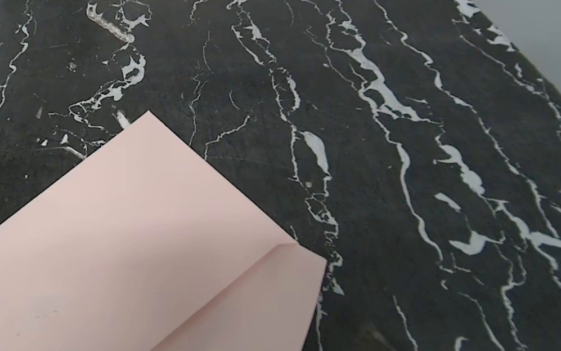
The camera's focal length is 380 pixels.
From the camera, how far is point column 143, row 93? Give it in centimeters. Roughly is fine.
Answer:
Looks like 22 cm.
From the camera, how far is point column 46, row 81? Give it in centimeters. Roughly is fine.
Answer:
Looks like 22 cm.
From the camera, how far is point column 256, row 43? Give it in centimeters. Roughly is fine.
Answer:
Looks like 26 cm.
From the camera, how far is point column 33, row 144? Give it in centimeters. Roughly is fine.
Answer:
Looks like 19 cm.
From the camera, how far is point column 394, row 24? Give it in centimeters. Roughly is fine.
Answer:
Looks like 29 cm.
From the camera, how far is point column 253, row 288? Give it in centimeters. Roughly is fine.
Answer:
Looks like 18 cm.
